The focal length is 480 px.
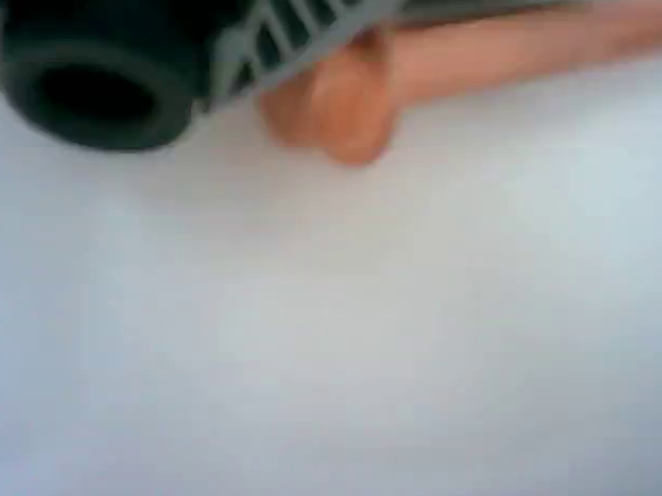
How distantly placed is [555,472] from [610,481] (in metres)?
0.018

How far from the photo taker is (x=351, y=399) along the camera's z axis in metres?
0.171

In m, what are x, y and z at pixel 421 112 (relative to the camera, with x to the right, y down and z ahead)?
(0.026, -0.039, 0.140)

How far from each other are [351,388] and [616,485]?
9.3 cm

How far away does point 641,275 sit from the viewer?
143 mm

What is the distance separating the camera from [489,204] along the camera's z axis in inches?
5.66

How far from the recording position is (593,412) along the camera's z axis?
158mm

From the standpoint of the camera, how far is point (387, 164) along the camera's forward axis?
0.146 meters

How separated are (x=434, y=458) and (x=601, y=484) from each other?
55 mm

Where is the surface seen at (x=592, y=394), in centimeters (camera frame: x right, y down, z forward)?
(8.3, 4.6, 15.6)

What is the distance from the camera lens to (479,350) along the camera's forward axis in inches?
6.23

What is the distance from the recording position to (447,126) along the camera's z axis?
14.0cm

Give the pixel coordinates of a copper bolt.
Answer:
(414, 80)

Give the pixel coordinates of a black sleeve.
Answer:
(94, 90)

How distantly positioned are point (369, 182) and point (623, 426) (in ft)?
0.368

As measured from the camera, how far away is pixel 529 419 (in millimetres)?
162
